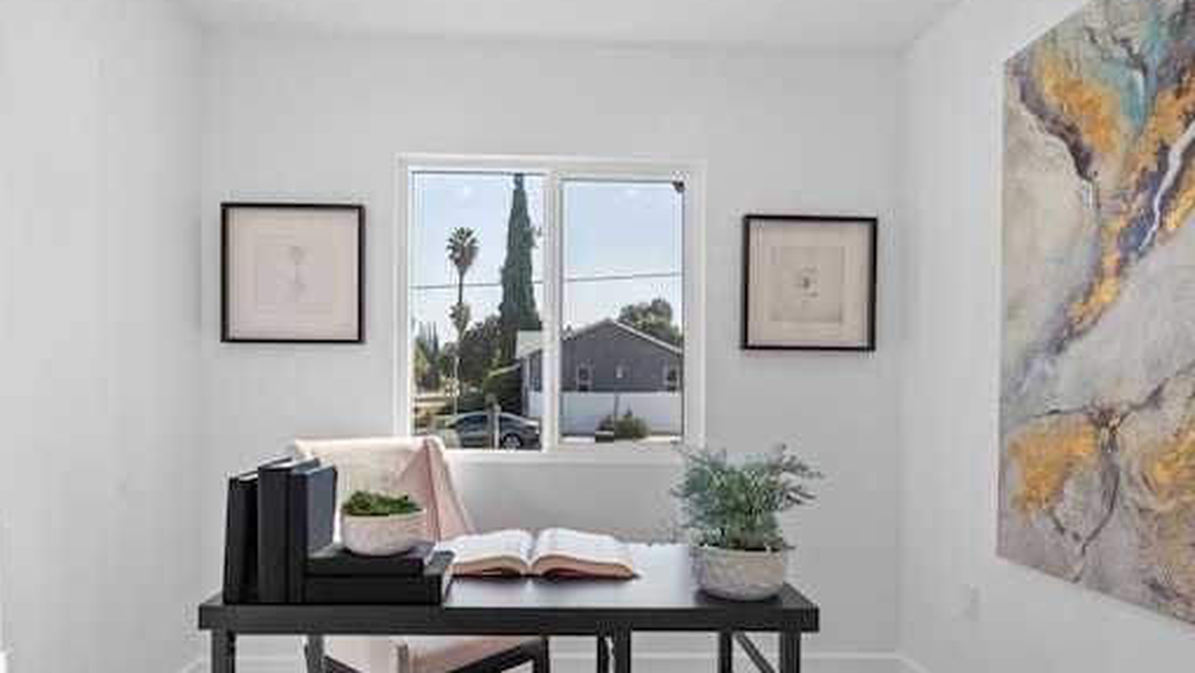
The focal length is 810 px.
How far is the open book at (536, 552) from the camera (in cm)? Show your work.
Opposite edges: (437, 546), (628, 550)
True size ≈ 38.2 cm
Size in the image = √((628 - 437)² + (550 - 546)²) = 191 px
Depth = focal length × true size / size in the image = 810 × 38.2 / 191 = 162.0 cm
